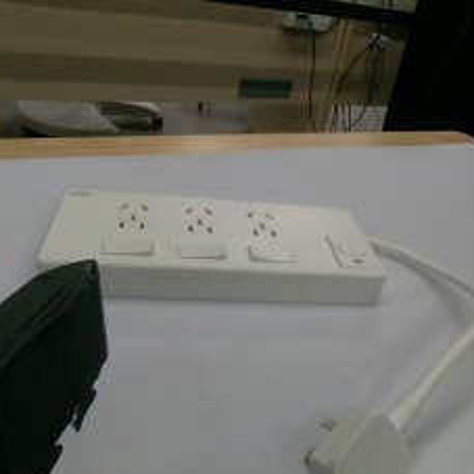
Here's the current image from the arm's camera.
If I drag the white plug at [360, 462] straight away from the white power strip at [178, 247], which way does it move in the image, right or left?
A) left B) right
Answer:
B)
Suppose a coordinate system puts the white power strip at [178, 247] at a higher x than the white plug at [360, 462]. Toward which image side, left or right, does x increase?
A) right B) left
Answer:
B)
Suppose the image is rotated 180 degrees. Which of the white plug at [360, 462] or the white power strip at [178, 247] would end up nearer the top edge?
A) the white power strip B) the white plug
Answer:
B)
